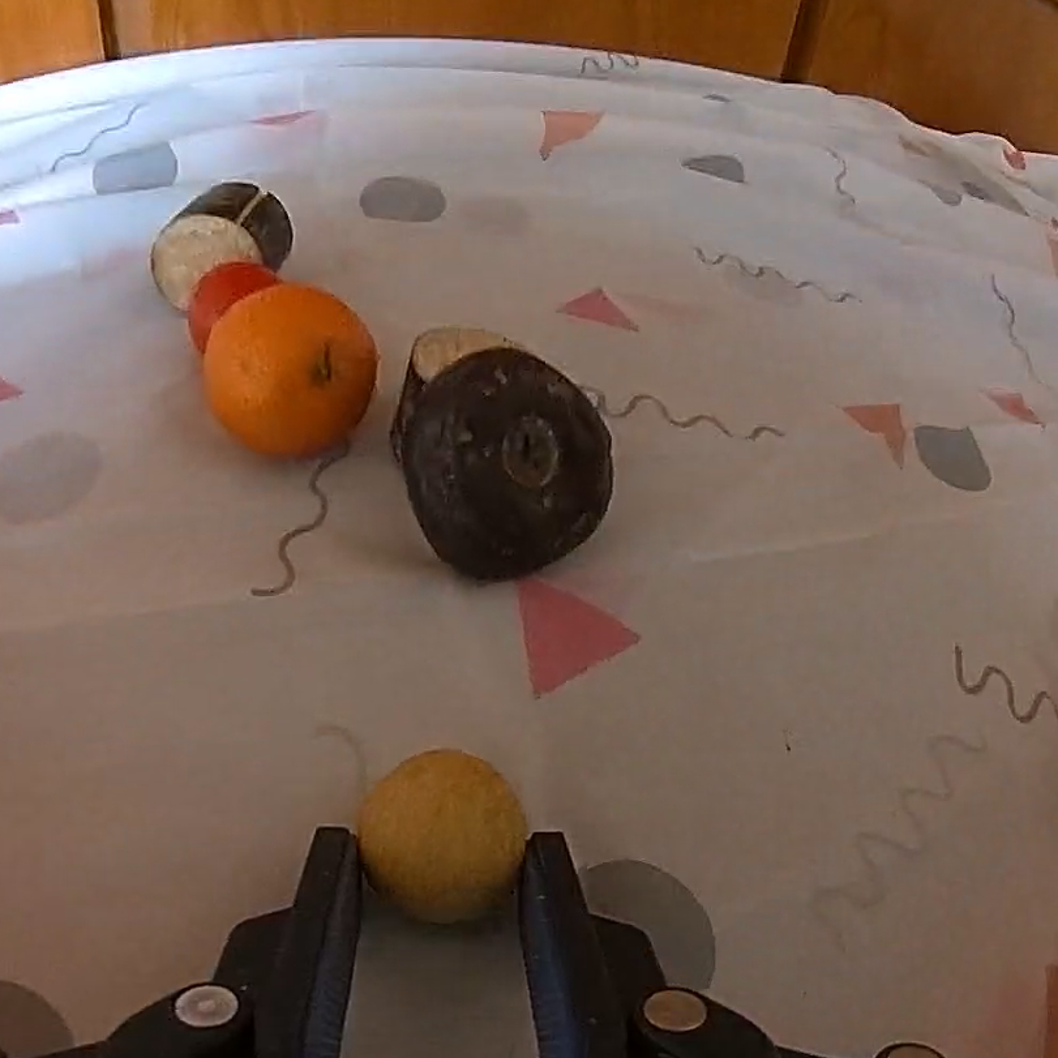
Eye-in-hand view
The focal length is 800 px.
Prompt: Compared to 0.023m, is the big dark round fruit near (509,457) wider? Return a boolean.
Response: true

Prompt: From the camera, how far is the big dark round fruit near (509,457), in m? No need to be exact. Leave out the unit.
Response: 0.15

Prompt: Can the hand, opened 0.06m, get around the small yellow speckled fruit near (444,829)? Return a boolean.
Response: true

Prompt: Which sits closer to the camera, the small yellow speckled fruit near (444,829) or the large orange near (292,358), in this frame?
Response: small yellow speckled fruit

